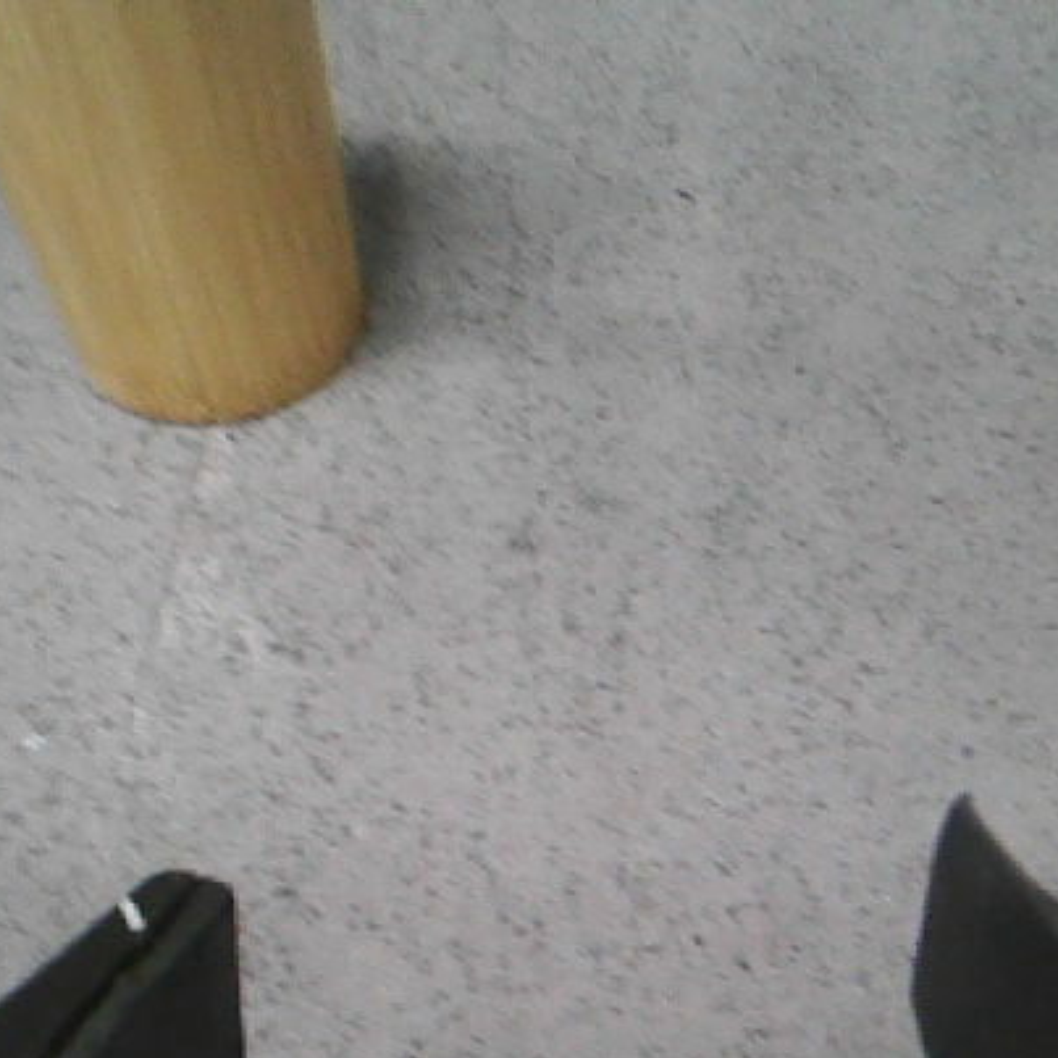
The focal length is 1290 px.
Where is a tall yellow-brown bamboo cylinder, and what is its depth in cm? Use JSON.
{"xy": [161, 132], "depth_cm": 26.5}
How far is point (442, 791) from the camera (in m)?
0.28
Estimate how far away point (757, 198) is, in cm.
38.5
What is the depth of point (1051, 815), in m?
0.28
